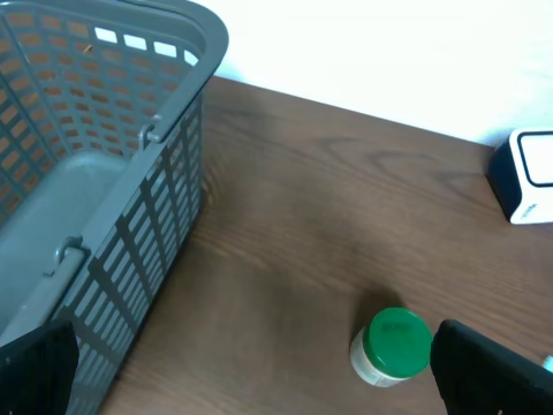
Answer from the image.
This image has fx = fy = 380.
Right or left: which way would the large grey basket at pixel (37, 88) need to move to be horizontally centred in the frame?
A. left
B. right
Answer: B
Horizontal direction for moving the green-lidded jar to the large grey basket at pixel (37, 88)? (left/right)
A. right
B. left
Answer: B
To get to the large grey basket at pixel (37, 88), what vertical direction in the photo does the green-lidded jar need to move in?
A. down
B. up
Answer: B
